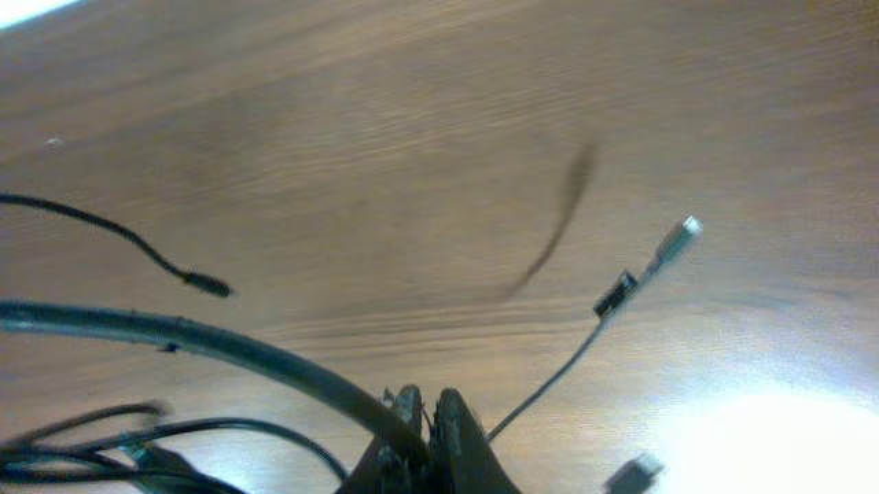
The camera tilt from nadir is 13 deg.
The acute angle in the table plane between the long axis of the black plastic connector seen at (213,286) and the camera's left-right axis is 19 deg.
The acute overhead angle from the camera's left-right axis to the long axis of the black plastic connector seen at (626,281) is 51 deg.
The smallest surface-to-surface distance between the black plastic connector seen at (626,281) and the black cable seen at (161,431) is 27.3 cm.
